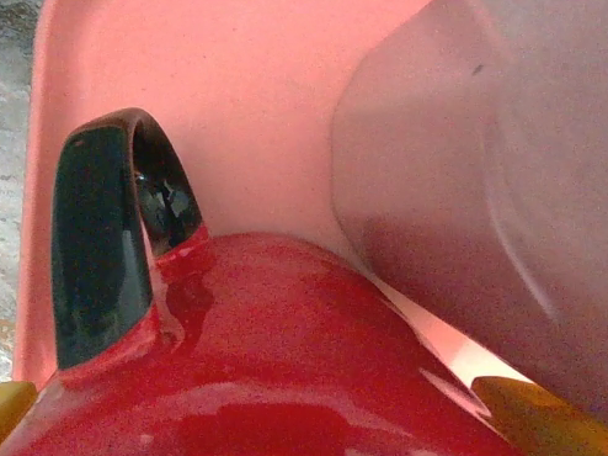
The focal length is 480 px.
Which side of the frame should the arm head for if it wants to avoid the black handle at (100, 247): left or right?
right
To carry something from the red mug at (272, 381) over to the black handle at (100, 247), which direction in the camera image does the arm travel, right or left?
left
